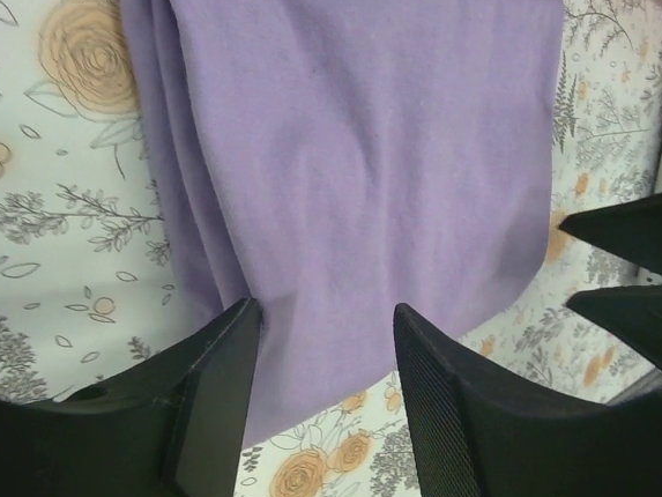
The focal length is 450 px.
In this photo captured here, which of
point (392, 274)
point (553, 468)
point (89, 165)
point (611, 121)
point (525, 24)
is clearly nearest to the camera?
point (553, 468)

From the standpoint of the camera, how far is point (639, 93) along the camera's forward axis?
0.437 m

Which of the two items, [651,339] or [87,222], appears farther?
[651,339]

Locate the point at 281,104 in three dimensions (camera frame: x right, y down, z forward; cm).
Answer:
(-1.9, -5.5, 17.4)

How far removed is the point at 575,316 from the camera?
0.457 m

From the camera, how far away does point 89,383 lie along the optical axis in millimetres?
180

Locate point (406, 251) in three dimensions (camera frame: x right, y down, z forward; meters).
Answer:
(0.038, 0.002, 0.233)

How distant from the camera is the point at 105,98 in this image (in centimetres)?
16.4

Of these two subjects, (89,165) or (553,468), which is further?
(89,165)

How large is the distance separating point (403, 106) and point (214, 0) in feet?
0.305

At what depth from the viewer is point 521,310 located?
384mm

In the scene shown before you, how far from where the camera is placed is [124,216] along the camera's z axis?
176mm

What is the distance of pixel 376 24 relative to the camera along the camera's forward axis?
188mm

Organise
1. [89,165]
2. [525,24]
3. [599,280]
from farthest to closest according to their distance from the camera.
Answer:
[599,280]
[525,24]
[89,165]

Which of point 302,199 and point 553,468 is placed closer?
point 553,468

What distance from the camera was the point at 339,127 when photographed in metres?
0.193

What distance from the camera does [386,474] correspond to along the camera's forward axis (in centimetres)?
31.5

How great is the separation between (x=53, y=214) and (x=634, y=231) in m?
0.322

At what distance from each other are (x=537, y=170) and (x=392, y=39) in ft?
0.463

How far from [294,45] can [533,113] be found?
0.167 m

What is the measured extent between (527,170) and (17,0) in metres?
0.259

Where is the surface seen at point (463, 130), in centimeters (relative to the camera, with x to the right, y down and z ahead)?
(7.0, -6.2, 24.0)
